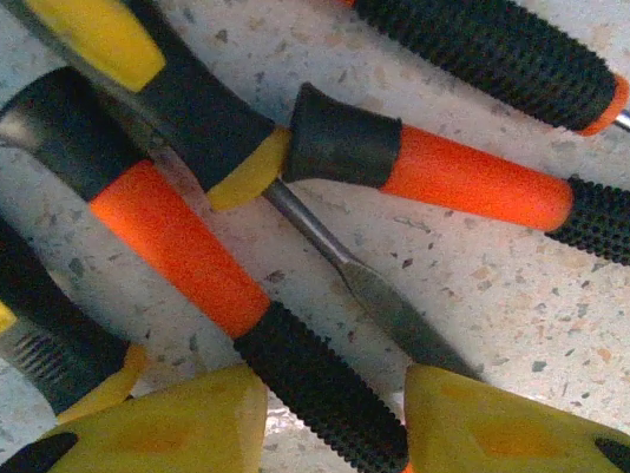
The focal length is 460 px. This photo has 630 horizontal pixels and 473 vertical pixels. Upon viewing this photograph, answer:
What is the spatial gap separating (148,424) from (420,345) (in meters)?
0.052

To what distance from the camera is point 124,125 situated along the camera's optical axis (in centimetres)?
7.7

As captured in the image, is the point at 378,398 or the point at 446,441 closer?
the point at 446,441

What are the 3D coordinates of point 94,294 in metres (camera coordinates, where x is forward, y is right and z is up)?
(0.086, -0.041, -0.011)

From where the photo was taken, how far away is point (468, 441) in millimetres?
64

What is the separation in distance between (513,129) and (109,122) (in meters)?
0.069

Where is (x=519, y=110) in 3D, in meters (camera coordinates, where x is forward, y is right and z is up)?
(0.077, 0.035, 0.022)

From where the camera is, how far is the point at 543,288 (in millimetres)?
92

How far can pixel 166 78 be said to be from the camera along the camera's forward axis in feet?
0.210

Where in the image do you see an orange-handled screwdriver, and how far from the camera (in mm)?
(214, 293), 77 mm

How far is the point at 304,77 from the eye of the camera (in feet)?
0.254

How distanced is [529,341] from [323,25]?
7.5cm

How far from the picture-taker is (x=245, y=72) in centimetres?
7.6

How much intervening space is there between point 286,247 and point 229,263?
0.47 inches

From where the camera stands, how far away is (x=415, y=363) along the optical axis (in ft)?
0.312

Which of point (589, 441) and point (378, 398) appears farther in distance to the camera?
point (378, 398)

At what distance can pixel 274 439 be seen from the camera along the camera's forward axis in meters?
0.098
